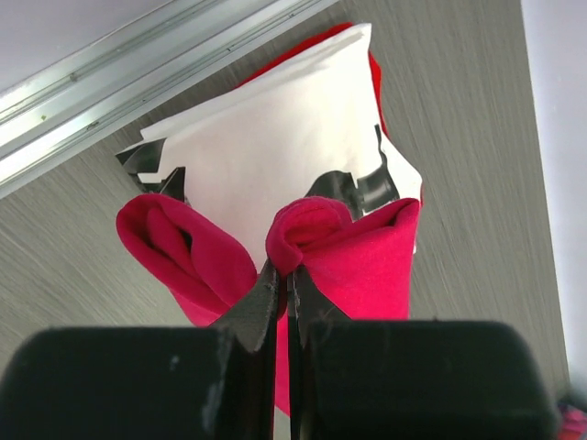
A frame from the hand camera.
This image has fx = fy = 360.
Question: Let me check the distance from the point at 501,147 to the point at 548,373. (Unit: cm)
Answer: It comes to 54.3 cm.

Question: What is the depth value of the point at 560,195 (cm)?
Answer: Estimated at 51.9 cm.

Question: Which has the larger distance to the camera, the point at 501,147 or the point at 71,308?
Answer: It would be the point at 501,147.

